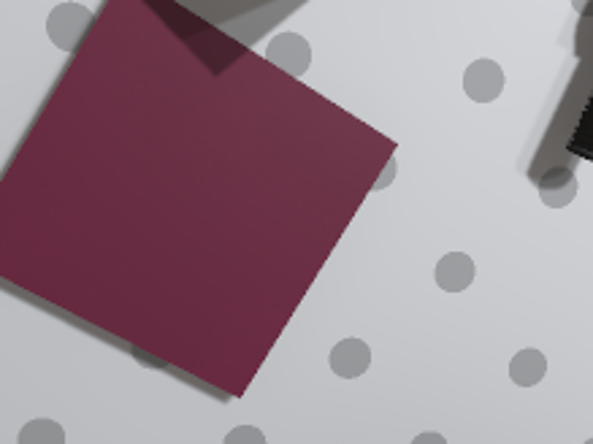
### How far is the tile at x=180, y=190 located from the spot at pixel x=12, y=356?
0.046 metres

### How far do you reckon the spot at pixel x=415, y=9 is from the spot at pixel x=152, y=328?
0.081 metres

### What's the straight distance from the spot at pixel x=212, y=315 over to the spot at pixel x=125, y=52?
0.053 metres

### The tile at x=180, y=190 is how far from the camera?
0.154 metres

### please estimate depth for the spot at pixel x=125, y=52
0.147 metres

